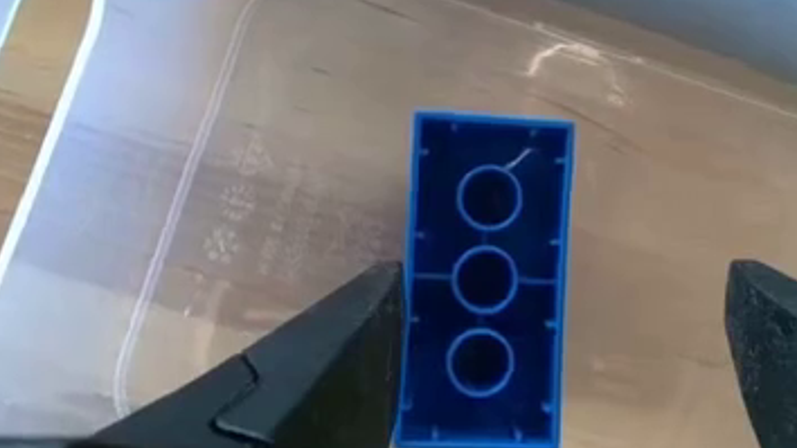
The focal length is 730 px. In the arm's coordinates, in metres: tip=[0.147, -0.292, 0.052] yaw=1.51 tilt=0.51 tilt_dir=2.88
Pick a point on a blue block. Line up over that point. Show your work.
Blue block: pixel (487, 224)
Going straight down, the gripper lands at: (536, 288)
Gap right in the image: about -0.010 m
Gap up in the image: about 0.012 m
Image right, in the arm's axes = (cos(yaw), sin(yaw)) = (cos(1.51), sin(1.51)) = (0.061, 0.998)
Image up, in the arm's axes = (-sin(yaw), cos(yaw)) = (-0.998, 0.061)
Move = gap right * image right + gap up * image up = -0.010 * (0.061, 0.998) + 0.012 * (-0.998, 0.061) = (-0.013, -0.009) m
New position = tip + move = (0.147, -0.292) + (-0.013, -0.009) = (0.134, -0.301) m
Distance to move = sqrt((-0.013)^2 + (-0.009)^2) = 0.016 m
Lined up before moving (within 0.02 m)? 0.016 < 0.02, so yes
